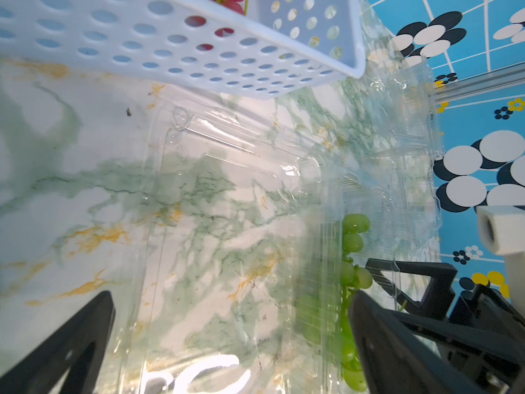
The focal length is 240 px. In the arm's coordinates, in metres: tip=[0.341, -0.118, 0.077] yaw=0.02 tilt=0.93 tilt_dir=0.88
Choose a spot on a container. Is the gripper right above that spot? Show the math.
Container: pixel (121, 20)
Going straight down, the gripper lands at: (154, 273)
Error right in the image ≈ -0.046 m
Error up in the image ≈ 0.100 m
Image right, in the arm's axes = (cos(yaw), sin(yaw)) = (cos(0.02), sin(0.02)) = (1.000, 0.020)
Image up, in the arm's axes = (-sin(yaw), cos(yaw)) = (-0.020, 1.000)
Move = error right × image right + error up × image up = -0.046 × (1.000, 0.020) + 0.100 × (-0.020, 1.000) = (-0.048, 0.099) m
New position = tip + move = (0.341, -0.118) + (-0.048, 0.099) = (0.293, -0.019) m
Distance to move = √((-0.048)² + 0.099²) = 0.110 m
Lined up (within 0.02 m)? 0.110 ≥ 0.02, so no
